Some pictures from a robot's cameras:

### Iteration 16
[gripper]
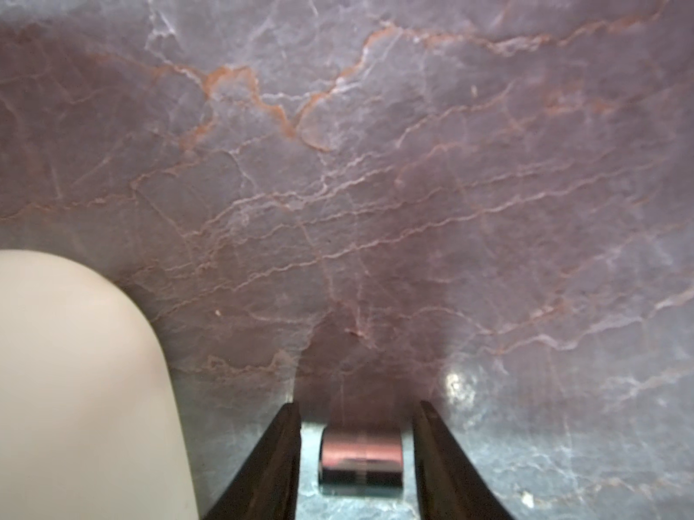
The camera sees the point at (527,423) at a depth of 3.8 inches.
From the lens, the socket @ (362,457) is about 3.4 inches away.
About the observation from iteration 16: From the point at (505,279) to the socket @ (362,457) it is 2.6 inches.

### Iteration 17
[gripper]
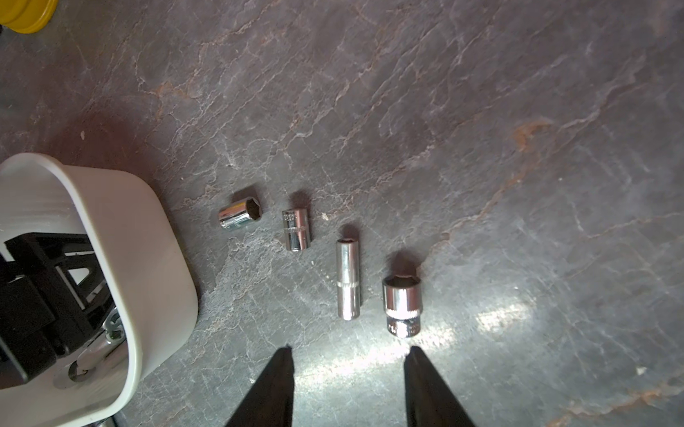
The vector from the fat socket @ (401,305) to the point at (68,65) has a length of 13.1 inches.
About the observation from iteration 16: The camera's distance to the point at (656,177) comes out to 3.2 inches.
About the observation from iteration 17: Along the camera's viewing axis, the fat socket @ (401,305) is 6.3 inches out.
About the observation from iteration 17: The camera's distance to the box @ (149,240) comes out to 7.7 inches.
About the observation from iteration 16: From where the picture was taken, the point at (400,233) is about 3.5 inches away.
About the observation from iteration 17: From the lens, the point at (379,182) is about 7.0 inches away.
